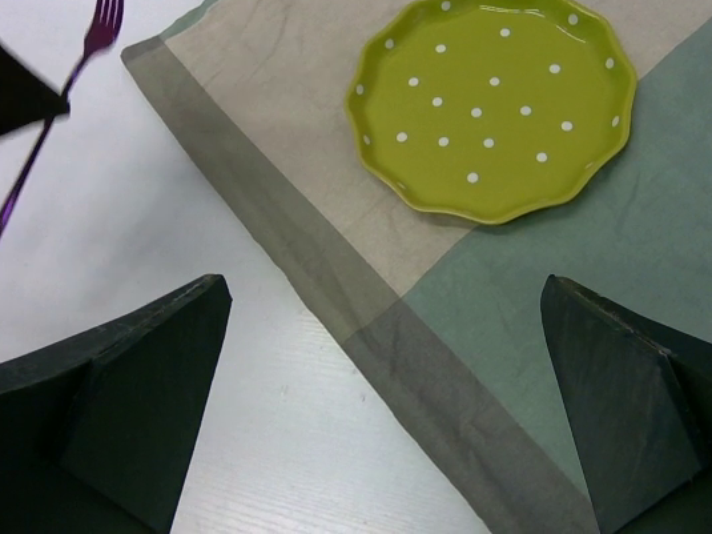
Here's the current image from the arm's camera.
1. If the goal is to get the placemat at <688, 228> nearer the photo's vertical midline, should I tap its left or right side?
right
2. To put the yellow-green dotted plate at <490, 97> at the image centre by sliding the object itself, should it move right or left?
left
